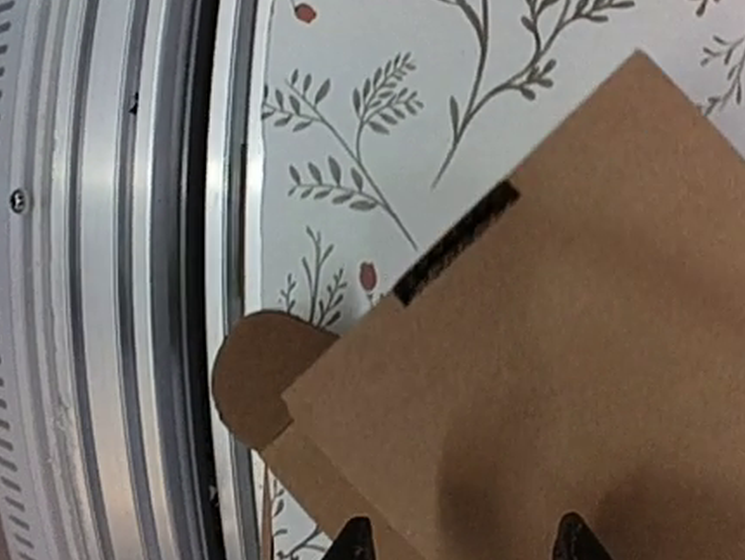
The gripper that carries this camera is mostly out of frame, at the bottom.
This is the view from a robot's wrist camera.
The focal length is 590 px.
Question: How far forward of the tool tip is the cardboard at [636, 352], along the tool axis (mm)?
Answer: The cardboard at [636, 352] is 22 mm ahead.

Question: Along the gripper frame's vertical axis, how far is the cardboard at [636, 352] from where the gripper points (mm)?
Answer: The gripper should go 25 mm up.

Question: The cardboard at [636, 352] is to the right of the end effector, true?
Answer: yep

